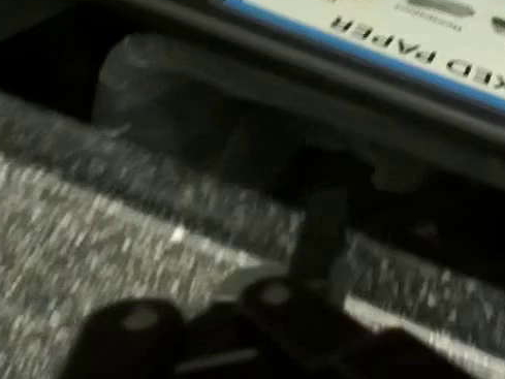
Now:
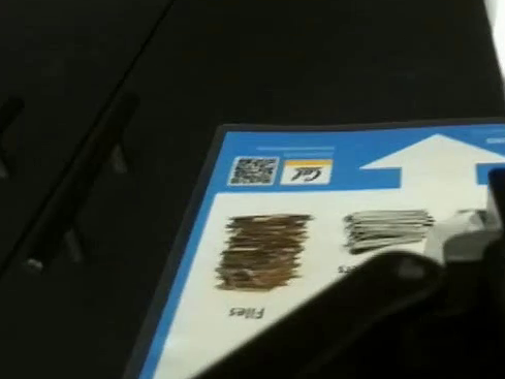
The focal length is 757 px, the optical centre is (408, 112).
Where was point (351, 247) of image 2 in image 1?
[409, 0]
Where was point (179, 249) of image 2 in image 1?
out of view
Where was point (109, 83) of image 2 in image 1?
out of view
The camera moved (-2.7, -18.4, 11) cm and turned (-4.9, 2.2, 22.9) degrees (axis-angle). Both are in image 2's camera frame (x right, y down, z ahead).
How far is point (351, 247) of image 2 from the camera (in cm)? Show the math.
In image 1: (409, 0)
Lens distortion: small
Without the rotation = (409, 0) rotated by (4.9, -2.2, -22.9) degrees = (323, -51)
Parallax in y = -51 − 247 = -298 px
Pixels from centre = -51 − 112 = -163 px
Depth = (focal length × move down − pixels from centre × move ahead) ÷ parallax = (757 × (-18.4) − (-163) × 11) ÷ (-298) = (-13928.8 − (-1793)) ÷ (-298) = -12135.8 ÷ (-298) = 40.7 cm
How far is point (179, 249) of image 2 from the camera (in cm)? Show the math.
In image 1: out of view, so can't triangulate
Depth ≈ 41.1 cm
